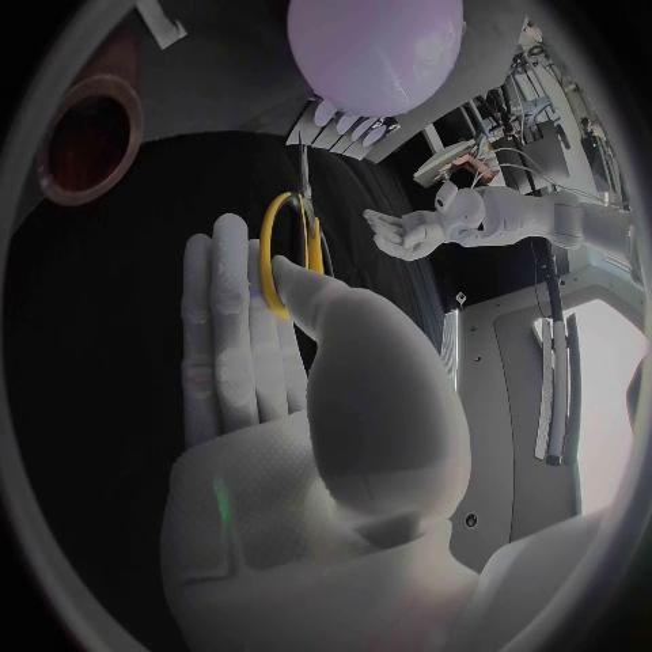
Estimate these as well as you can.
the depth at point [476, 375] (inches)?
58 inches or so.
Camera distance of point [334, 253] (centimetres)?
Maybe 90 centimetres.
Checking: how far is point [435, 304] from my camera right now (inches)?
It's 90 inches away.
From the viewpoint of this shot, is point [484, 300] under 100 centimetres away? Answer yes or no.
no
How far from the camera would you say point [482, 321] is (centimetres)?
192 centimetres.
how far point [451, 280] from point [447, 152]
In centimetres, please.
The distance is about 185 centimetres.
